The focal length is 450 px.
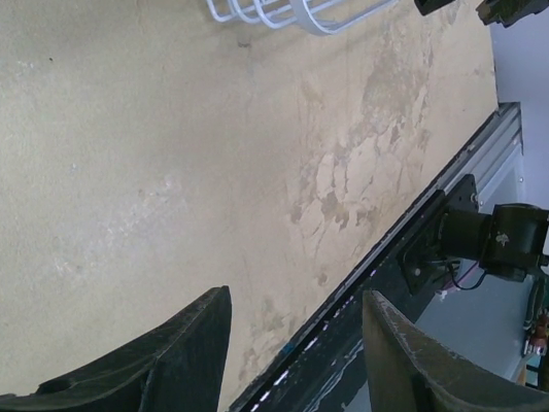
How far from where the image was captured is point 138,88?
0.978ft

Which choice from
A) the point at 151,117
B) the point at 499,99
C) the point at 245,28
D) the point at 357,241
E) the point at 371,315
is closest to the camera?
the point at 371,315

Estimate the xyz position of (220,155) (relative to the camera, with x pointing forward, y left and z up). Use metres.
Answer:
(0.347, 0.040, 0.039)

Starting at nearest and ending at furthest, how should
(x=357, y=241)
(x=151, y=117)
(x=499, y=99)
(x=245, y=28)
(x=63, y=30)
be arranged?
1. (x=63, y=30)
2. (x=151, y=117)
3. (x=245, y=28)
4. (x=357, y=241)
5. (x=499, y=99)

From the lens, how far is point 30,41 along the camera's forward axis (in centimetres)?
25.6

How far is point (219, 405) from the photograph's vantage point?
378mm

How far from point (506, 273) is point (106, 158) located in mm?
438

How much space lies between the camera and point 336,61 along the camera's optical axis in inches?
16.44

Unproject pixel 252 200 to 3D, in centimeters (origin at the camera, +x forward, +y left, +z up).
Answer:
(37.3, 1.7, 0.4)

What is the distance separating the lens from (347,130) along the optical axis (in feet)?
1.448

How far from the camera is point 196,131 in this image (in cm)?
33.0

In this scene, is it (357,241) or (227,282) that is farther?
(357,241)

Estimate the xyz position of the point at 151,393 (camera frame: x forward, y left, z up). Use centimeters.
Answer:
(7.6, 2.1, -3.2)

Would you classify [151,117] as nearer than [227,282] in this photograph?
Yes

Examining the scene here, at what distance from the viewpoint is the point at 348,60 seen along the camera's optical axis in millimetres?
430

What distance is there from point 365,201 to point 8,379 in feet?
1.127

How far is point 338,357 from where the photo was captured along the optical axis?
46.9 centimetres

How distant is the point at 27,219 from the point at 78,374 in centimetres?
21.3

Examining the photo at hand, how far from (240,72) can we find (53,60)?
13.1 cm

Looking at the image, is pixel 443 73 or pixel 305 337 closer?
pixel 305 337

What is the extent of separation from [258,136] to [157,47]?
102 millimetres

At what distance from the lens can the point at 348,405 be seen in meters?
0.492

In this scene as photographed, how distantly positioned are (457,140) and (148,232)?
0.461 meters
